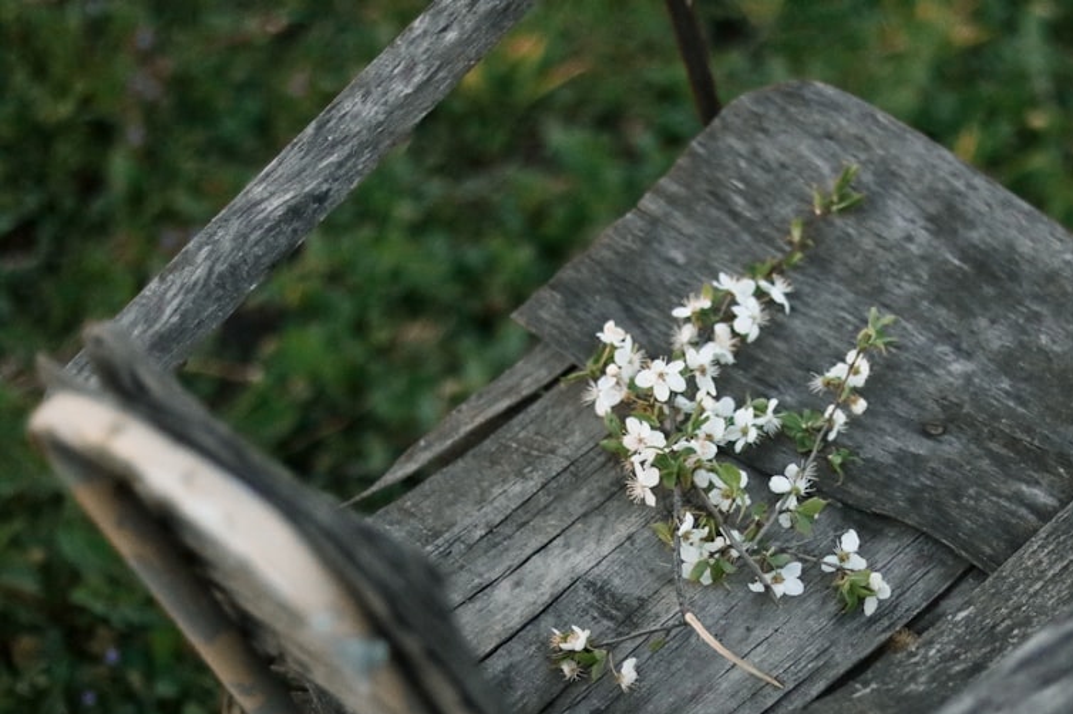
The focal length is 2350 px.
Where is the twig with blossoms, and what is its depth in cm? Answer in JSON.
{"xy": [716, 427], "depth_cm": 117.1}
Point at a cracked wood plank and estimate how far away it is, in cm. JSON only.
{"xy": [925, 259], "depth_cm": 125.3}
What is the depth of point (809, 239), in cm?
126.5
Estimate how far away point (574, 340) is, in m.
1.24
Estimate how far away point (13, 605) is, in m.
1.52
